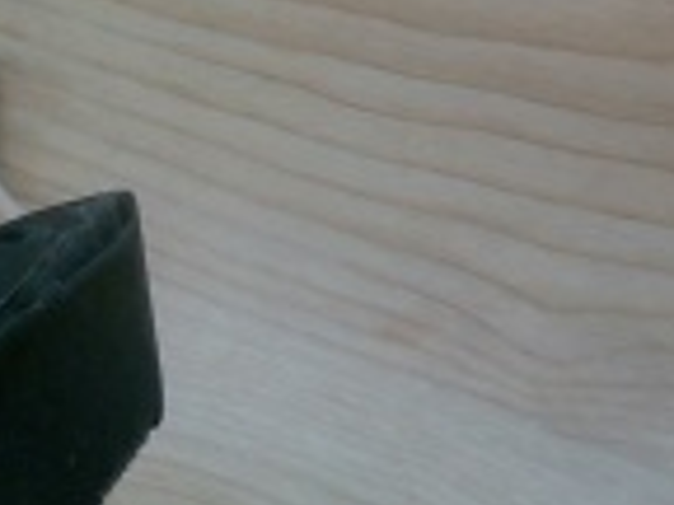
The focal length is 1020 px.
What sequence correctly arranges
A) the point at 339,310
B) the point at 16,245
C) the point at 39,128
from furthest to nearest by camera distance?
the point at 39,128, the point at 339,310, the point at 16,245

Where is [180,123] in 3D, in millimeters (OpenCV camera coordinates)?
(-27, -24, 196)

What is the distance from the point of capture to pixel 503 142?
175mm

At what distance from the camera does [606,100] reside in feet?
0.571

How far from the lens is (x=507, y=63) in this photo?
18.5 centimetres

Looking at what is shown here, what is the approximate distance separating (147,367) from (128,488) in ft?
0.234

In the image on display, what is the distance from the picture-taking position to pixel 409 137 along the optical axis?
0.181 metres

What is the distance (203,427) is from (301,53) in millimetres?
75

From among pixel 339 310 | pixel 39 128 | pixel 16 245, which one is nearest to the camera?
pixel 16 245

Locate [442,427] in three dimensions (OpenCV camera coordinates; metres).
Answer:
(0.016, 0.025, 0.151)

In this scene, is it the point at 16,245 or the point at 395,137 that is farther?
the point at 395,137

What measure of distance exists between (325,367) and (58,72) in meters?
0.088

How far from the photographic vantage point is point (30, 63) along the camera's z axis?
214 mm

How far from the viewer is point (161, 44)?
208 mm

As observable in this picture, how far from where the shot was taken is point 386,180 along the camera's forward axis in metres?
0.177

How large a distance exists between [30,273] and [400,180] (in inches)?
4.05

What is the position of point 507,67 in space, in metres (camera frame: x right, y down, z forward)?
(0.031, -0.034, 0.184)

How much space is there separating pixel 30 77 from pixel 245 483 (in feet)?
0.325

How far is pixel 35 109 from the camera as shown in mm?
206

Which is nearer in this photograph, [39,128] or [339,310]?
[339,310]

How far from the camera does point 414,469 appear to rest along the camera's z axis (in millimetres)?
148

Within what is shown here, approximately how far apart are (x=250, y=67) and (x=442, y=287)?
0.208 feet
